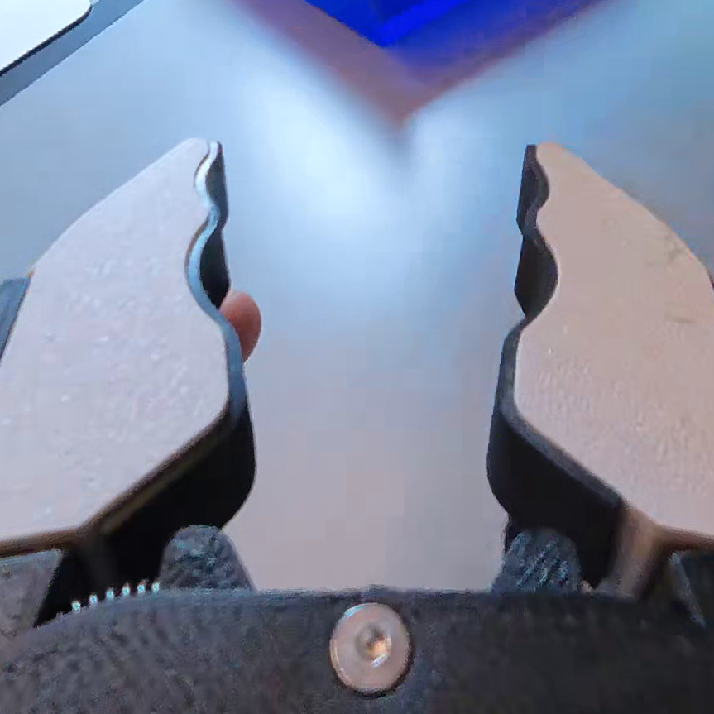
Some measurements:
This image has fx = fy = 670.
Which has more distance from the camera: point 507,488 or point 316,132?
Options: point 316,132 | point 507,488
point 316,132

Which has more distance from the camera: point 194,11 or point 583,430?
Options: point 583,430 | point 194,11
point 194,11

Which has more distance from the camera: point 654,352 or point 549,35?
Options: point 549,35 | point 654,352
point 549,35

Tell me how far it is between point 654,352 and point 549,35.
Options: 14 cm | 3 cm | 30 cm | 7 cm
30 cm

How far apart, point to point, are point 316,132 and point 507,488?
Options: 28 cm | 44 cm
28 cm

Where along the depth axis is point 444,137, counting from the camera?
Options: 30 cm | 56 cm
30 cm

Work out how far point 444,137 is from point 194,11.
Options: 98 cm | 25 cm | 13 cm | 50 cm
25 cm

